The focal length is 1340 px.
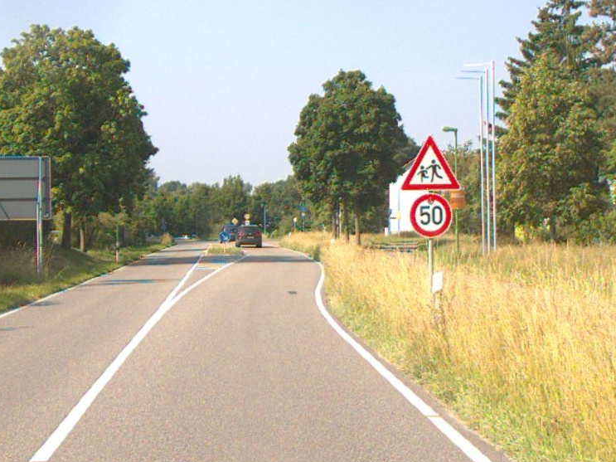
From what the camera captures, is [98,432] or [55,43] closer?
[98,432]

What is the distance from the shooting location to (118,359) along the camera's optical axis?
15464mm

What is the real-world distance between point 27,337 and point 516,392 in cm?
1055

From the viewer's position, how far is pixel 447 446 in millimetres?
9699

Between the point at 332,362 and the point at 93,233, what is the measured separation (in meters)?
63.9

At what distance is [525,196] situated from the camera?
59.0 meters

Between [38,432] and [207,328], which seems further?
[207,328]

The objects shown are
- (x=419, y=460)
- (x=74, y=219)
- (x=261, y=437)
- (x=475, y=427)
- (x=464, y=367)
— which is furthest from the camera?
(x=74, y=219)

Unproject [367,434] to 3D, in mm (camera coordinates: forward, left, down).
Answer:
(10120, -448, 1460)

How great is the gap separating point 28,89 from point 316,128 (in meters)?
18.3

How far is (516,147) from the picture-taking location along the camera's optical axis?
60.7 meters

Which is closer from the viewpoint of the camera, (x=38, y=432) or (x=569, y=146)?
(x=38, y=432)

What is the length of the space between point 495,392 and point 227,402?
2455 mm

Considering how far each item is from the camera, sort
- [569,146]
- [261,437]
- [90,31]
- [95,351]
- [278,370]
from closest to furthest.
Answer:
1. [261,437]
2. [278,370]
3. [95,351]
4. [569,146]
5. [90,31]

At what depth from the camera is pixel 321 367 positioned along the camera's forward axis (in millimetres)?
14890

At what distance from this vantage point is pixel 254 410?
1129 cm

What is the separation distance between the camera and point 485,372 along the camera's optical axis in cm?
1148

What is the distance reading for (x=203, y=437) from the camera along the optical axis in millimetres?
9825

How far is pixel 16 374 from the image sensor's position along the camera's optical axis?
1437 cm

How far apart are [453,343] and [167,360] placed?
3.80 metres

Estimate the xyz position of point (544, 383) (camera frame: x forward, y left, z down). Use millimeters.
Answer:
(10145, -1776, 1092)

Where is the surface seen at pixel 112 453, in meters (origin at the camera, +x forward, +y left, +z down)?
(9.17, 1.35, 1.46)

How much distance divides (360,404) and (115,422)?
243 cm
